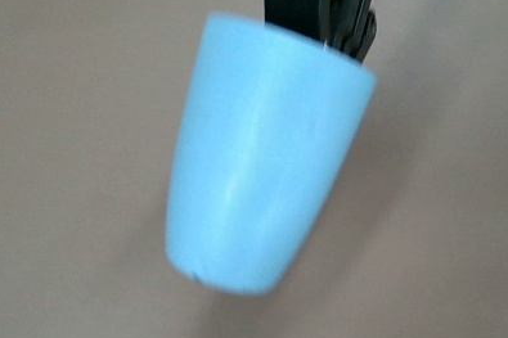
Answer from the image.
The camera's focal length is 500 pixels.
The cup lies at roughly 23.7 cm from the camera.
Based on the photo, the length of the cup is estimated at 13.3 cm.
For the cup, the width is 8.5 cm.
